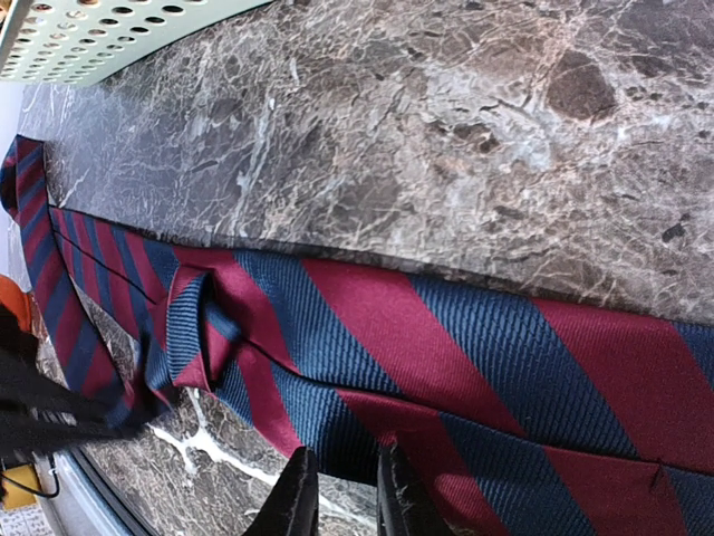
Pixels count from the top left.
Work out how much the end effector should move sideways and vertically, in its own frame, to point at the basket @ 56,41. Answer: 14.0 cm left and 13.2 cm up
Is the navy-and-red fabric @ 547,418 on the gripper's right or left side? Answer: right
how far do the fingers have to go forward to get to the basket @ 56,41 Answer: 9.6 cm
